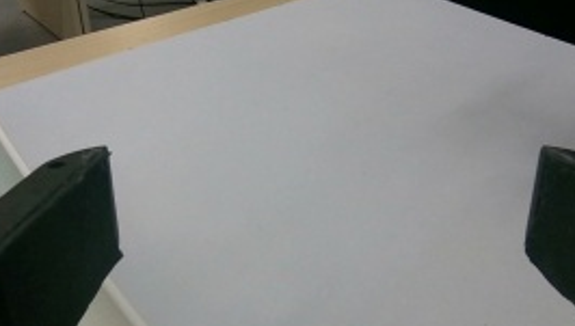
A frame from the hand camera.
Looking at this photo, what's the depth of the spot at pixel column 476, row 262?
28.3 cm from the camera.

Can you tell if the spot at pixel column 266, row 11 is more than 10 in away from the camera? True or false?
true

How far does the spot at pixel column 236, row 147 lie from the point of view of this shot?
It's 34.6 cm away.

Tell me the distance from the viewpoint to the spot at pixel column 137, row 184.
Somewhere near 30.6 cm.

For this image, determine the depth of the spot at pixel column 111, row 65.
About 42.1 cm.

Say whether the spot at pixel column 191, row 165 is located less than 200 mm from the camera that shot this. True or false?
false

